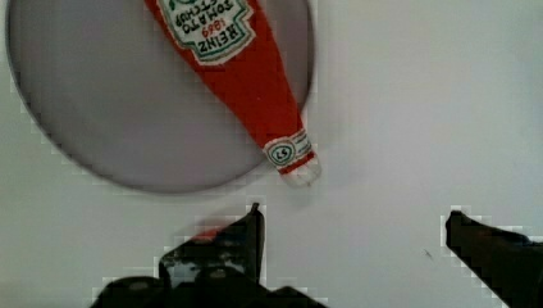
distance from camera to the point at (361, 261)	30.1cm.
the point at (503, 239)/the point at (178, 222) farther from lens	The point at (178, 222).
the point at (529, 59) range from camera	31.8cm.
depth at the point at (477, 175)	30.6cm.
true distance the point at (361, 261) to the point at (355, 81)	14.1cm.
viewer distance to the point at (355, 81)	31.9cm.
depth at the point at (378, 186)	30.6cm.
